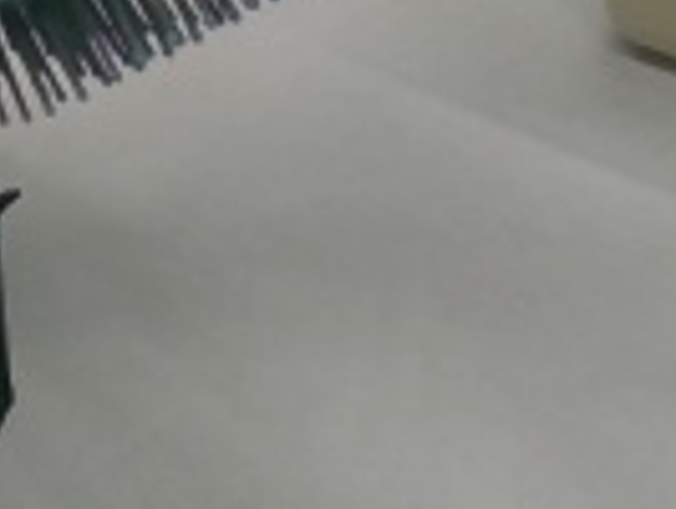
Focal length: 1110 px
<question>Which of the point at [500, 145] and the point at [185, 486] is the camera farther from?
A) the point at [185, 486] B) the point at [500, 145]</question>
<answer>B</answer>
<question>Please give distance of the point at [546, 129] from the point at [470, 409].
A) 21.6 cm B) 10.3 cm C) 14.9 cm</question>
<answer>B</answer>
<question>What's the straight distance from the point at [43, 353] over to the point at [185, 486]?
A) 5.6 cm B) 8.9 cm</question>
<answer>A</answer>
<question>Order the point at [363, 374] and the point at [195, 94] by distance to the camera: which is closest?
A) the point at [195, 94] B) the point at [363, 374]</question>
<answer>B</answer>
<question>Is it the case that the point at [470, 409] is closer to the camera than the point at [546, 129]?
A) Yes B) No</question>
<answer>A</answer>
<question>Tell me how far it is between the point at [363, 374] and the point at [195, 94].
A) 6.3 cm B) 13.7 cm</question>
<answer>B</answer>
